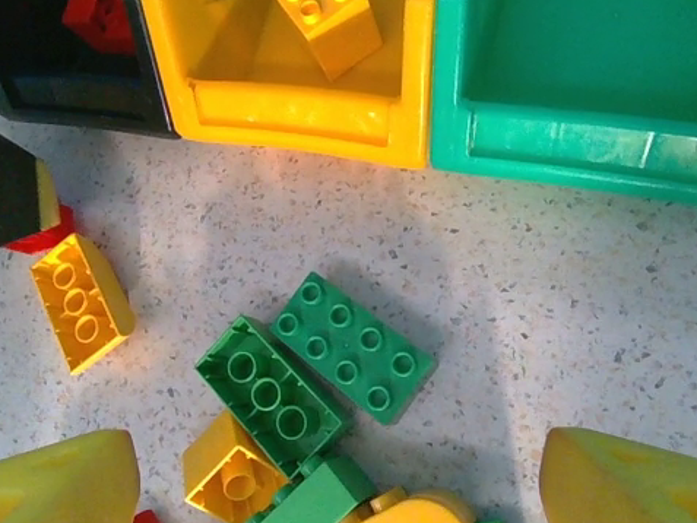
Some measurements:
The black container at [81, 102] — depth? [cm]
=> 28.3 centimeters.
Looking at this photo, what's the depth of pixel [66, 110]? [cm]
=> 28.7 centimeters.
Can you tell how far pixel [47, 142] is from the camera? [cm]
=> 33.2 centimeters.
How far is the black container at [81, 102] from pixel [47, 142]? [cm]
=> 6.7 centimeters.
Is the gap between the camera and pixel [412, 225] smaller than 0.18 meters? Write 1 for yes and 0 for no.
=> 0
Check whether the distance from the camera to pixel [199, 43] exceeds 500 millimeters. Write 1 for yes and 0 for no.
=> 0
